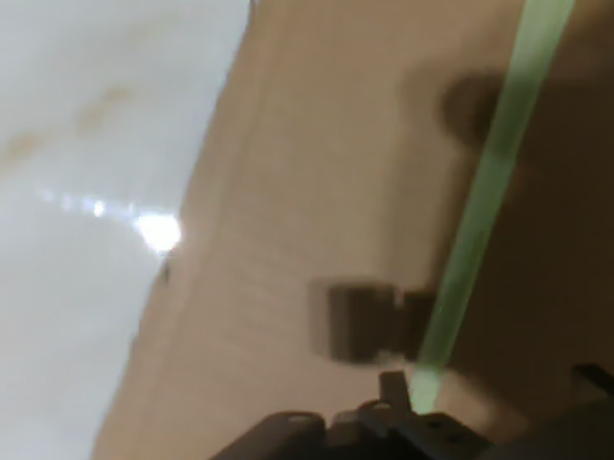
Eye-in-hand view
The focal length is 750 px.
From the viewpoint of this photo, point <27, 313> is 29.8 centimetres away.
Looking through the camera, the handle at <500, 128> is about 28.9 centimetres away.
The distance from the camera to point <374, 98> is 29.0 centimetres.
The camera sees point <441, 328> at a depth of 29.5 centimetres.
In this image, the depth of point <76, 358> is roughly 29.8 centimetres.
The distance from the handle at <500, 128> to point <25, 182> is 18.5 centimetres.
